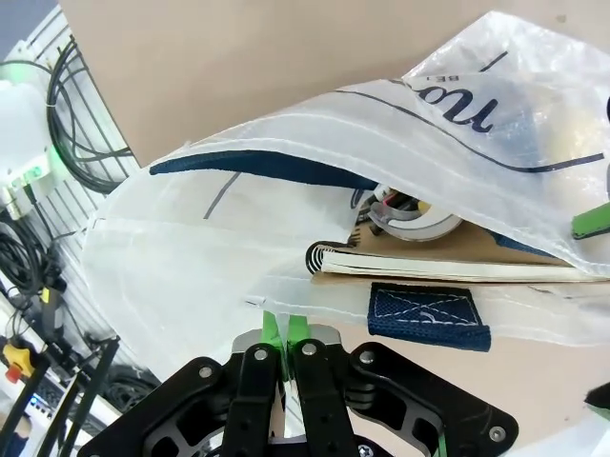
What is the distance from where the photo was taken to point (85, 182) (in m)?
0.481

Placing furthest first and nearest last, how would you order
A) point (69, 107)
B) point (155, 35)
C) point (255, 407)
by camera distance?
point (69, 107), point (155, 35), point (255, 407)

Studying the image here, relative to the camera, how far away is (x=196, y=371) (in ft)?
0.319

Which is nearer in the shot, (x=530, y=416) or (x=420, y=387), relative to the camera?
(x=420, y=387)

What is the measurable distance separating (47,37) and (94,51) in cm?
23.7

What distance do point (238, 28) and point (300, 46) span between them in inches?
2.22

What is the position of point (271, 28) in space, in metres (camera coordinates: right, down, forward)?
(-0.029, -0.175, 0.253)

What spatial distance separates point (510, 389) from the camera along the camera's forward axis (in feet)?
1.489

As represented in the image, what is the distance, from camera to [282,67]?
10.61 inches

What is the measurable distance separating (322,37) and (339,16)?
24 millimetres

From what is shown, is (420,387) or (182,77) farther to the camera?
(182,77)

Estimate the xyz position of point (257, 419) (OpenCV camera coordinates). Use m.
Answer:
(-0.012, 0.046, 0.078)

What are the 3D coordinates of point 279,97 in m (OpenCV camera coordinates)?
(-0.022, -0.119, 0.281)

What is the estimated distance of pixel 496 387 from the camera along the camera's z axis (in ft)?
1.476

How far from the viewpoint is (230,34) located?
257 mm

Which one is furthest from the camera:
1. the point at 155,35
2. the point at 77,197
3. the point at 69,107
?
the point at 77,197

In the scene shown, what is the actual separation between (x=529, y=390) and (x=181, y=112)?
0.645m

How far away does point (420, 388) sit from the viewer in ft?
0.281

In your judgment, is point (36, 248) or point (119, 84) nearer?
point (119, 84)

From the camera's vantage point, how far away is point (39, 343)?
583 mm

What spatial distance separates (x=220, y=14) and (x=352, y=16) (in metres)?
0.112

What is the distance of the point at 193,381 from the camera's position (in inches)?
3.67

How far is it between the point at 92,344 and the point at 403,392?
2.493 ft
